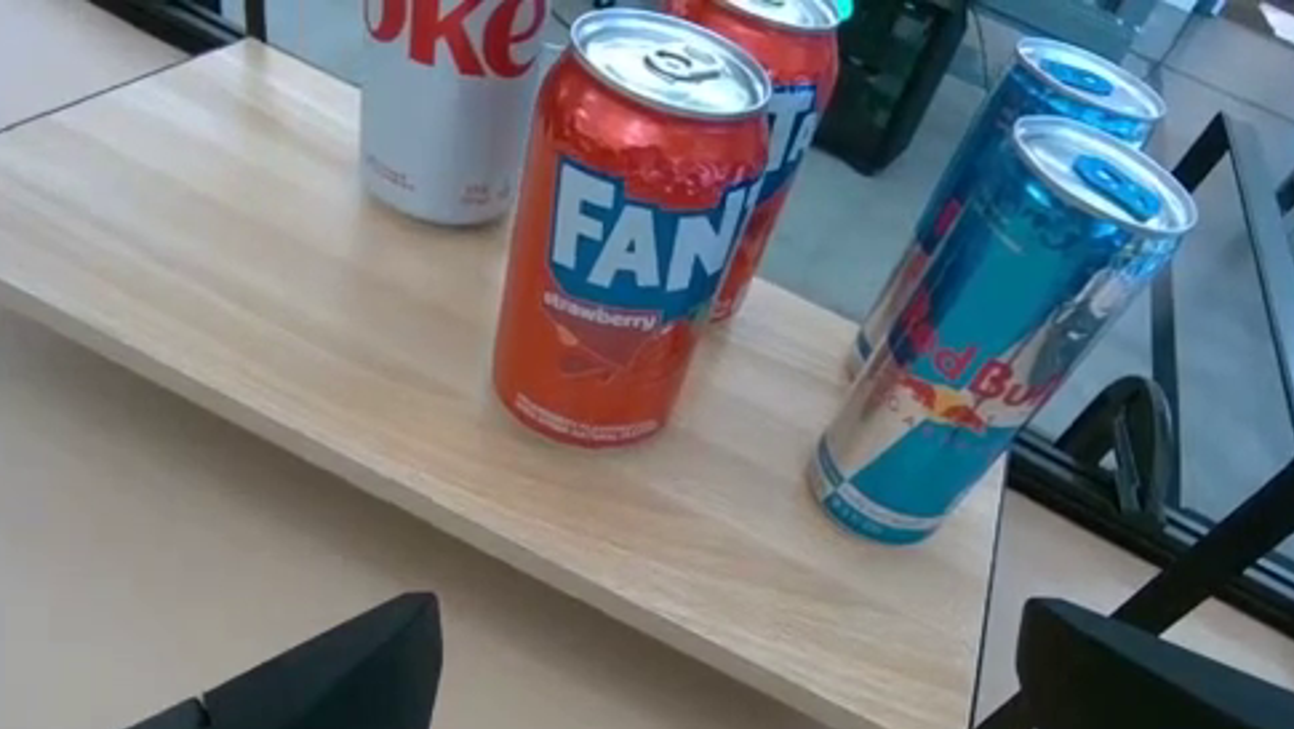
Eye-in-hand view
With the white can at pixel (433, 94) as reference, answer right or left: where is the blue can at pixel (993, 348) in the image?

Right

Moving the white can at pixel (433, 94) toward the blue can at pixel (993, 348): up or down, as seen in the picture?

Down

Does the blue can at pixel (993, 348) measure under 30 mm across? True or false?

False

